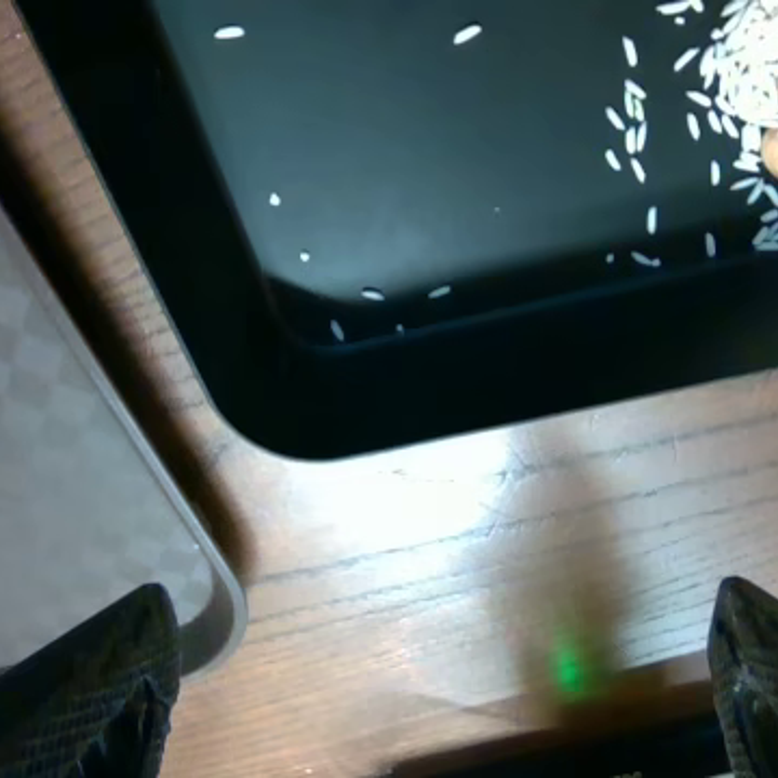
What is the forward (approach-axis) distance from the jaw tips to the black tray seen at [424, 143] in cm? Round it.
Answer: 11
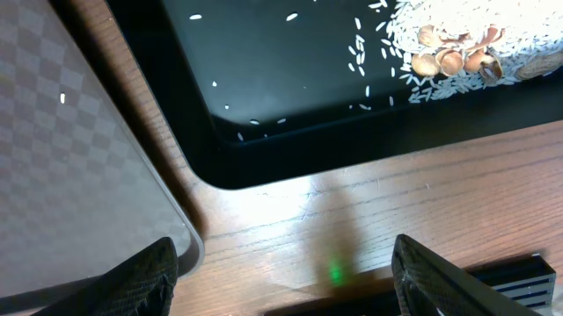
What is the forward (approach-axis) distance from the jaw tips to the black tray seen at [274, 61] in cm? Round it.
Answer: 11
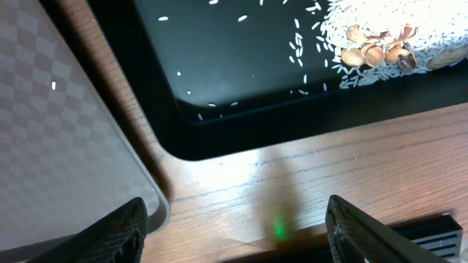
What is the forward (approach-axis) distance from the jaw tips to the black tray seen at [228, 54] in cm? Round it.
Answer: 11
